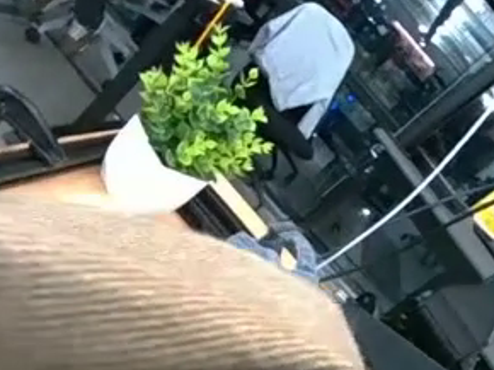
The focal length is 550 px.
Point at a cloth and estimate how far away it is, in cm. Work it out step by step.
Position in the image: (300, 48)
Edge pixels: (271, 96), (341, 26)
Span in the image = √((341 − 271)² + (96 − 26)²) = 99 px
Real span ≈ 56.0 cm
Distance = focal length × real span / span in the image = 550 × 56.0 / 99 = 311.1 cm
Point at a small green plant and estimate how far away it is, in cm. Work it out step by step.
Position in the image: (198, 118)
Edge pixels: (190, 47), (215, 174)
Span in the image = √((215 − 190)² + (174 − 47)²) = 129 px
Real span ≈ 11.3 cm
Distance = focal length × real span / span in the image = 550 × 11.3 / 129 = 48.2 cm
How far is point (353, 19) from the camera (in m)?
3.35
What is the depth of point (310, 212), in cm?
359.6
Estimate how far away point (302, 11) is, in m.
3.11
